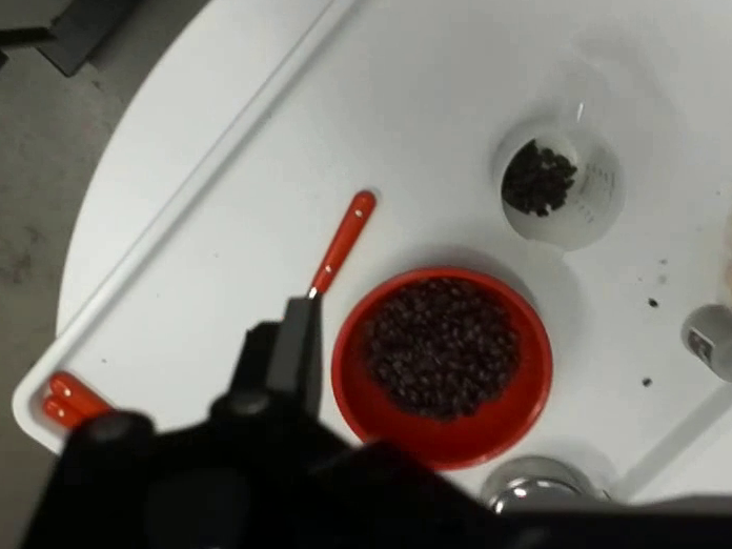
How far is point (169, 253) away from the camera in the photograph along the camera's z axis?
0.612 metres

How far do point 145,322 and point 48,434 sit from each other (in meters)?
0.124

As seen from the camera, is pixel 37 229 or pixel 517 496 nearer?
pixel 517 496

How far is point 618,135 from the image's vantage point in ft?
1.911

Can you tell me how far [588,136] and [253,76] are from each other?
0.843 feet

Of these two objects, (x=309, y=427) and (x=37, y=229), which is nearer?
(x=309, y=427)

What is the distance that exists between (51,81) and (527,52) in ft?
3.483

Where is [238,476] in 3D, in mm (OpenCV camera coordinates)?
(-18, 28, 110)

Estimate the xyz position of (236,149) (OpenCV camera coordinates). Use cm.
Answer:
(-9.8, -9.4, 58.1)

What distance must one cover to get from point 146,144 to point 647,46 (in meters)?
0.382

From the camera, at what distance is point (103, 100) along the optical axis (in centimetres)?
137.4

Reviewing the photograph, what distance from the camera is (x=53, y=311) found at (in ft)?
4.966

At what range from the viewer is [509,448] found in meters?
0.622

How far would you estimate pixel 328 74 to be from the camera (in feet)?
1.852

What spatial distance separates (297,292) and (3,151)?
3.316ft

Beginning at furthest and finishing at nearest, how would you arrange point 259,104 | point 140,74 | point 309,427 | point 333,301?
point 140,74
point 333,301
point 259,104
point 309,427

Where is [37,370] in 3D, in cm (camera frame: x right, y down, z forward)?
(-26.4, 7.7, 63.0)

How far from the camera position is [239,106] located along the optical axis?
575 mm

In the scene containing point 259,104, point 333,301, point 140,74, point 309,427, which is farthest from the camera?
point 140,74

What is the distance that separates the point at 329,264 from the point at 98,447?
19.92 inches

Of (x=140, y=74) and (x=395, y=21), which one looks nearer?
(x=395, y=21)

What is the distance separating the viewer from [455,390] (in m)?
0.636

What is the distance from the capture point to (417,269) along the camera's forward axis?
0.617 metres
